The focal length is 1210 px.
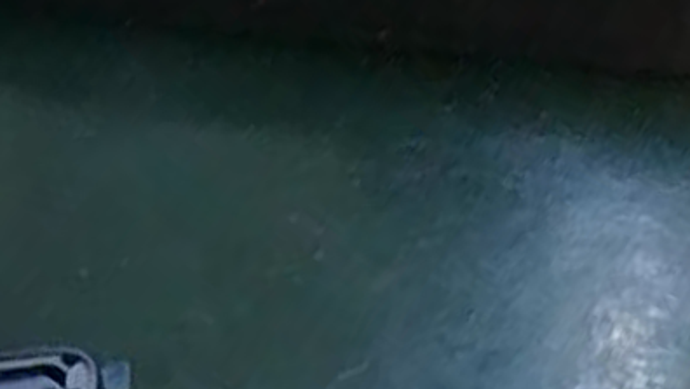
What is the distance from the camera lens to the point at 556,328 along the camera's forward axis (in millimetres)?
247

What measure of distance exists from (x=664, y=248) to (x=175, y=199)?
131 millimetres

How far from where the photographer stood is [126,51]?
336 mm

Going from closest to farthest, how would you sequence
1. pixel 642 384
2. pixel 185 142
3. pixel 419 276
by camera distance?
1. pixel 642 384
2. pixel 419 276
3. pixel 185 142

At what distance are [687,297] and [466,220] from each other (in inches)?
2.09

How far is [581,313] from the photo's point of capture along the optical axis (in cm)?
24.8

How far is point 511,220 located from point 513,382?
48 millimetres

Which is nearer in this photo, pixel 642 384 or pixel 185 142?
pixel 642 384

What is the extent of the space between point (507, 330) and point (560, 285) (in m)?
0.017

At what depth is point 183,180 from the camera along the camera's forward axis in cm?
32.4

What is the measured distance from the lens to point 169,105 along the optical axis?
332 mm

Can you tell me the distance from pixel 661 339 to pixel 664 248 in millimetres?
25

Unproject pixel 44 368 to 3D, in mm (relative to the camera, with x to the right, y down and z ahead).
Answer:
(-50, 29, 204)

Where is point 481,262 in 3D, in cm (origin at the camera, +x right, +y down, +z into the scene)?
(3.0, 1.5, 26.2)

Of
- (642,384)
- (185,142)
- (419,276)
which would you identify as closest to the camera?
(642,384)

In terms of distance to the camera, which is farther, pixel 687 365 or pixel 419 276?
pixel 419 276

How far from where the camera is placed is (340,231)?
27.8 centimetres

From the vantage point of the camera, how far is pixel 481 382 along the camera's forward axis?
237mm

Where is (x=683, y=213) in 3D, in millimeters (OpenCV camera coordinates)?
(75, 4, 265)

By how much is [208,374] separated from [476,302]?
0.188 feet

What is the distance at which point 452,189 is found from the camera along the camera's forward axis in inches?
11.13

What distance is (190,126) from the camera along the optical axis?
12.97 inches

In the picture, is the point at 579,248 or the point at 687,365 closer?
the point at 687,365
